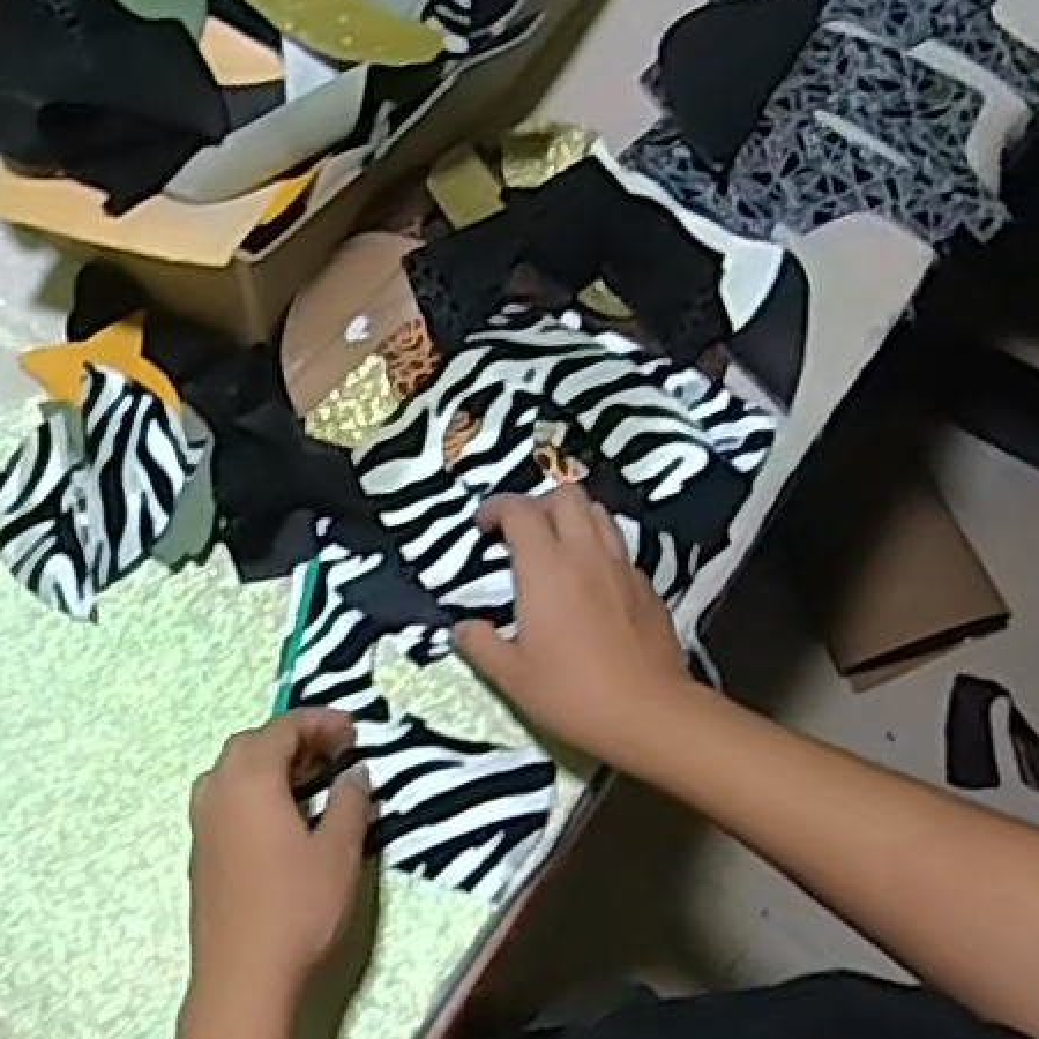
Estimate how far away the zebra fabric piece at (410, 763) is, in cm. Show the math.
Endpoints: (294, 585), (537, 847)
Actual span ~ 16.4 cm
Span in pixels = sqrt((537 - 294)**2 + (847 - 585)**2) = 357 px
Focal length ~ 1300 px
Depth = focal length * actual span / span in pixels = 1300 * 16.4 / 357 = 59.7 cm
